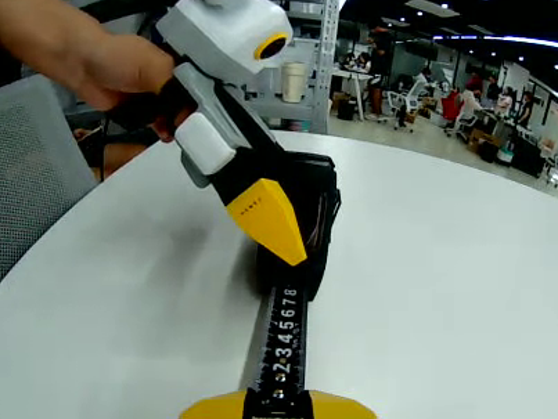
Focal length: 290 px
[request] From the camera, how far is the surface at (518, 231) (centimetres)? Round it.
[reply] About 33cm
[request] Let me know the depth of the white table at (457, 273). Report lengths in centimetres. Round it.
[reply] About 24cm
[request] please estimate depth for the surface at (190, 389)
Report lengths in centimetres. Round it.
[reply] About 13cm
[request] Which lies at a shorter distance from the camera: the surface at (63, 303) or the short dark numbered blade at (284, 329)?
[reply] The short dark numbered blade at (284, 329)
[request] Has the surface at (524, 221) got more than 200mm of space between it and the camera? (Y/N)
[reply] Y
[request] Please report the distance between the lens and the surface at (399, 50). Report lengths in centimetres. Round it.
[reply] About 463cm
